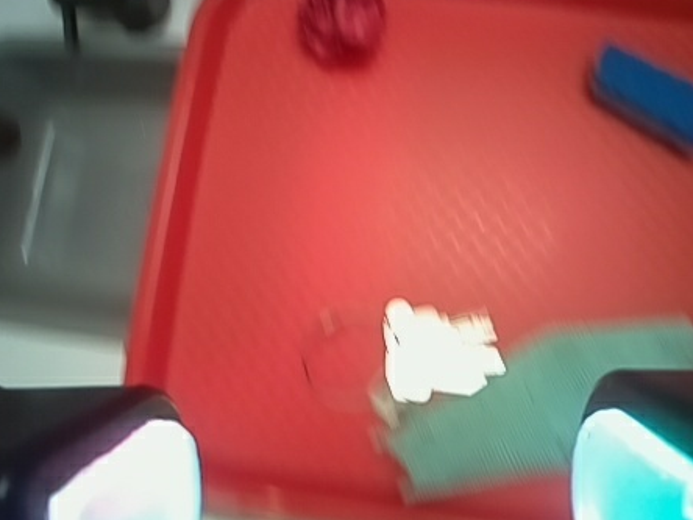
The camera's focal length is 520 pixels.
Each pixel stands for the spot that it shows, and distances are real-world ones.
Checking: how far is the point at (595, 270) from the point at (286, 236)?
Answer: Around 16.4 cm.
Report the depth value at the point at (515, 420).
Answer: Around 25.4 cm.
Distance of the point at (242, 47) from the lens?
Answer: Around 29.1 cm.
